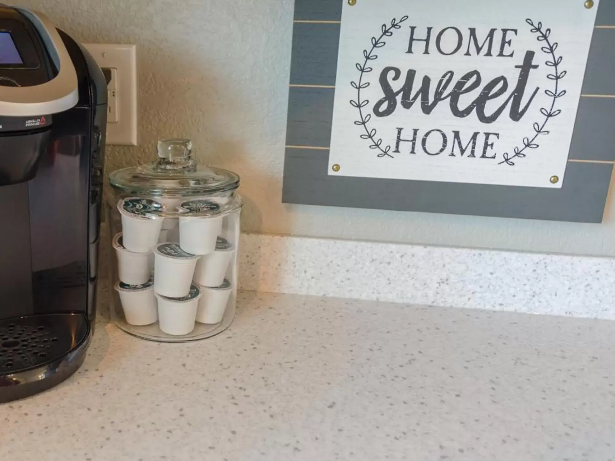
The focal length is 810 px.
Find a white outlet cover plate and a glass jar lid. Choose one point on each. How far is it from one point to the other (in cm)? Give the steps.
White outlet cover plate: at (123, 88), depth ≈ 89.6 cm
Glass jar lid: at (174, 173), depth ≈ 82.9 cm
Gap across the image ≈ 11.4 cm
Depth gap = 89.6 − 82.9 = 6.7 cm
Total distance = √(gap across the image² + depth gap²) = √(11.4² + 6.7²) = 13.2 cm
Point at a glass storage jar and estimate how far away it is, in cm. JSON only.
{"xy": [173, 246], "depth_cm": 82.1}
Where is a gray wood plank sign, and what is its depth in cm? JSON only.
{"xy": [464, 79], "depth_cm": 83.7}
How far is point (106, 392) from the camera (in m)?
0.724
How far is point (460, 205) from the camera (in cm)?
87.5
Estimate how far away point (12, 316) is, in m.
0.787
